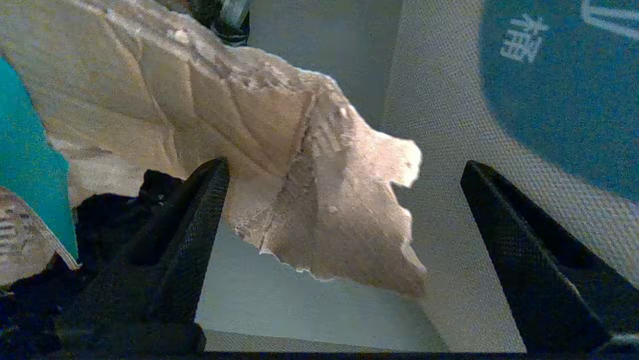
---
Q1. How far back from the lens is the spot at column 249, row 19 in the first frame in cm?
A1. 36.6 centimetres.

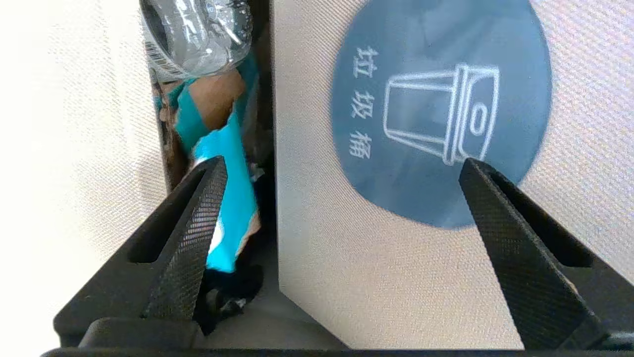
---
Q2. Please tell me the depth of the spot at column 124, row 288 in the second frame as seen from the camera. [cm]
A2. 6.3 centimetres.

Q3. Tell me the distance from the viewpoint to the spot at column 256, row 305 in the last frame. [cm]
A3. 28.7 centimetres.

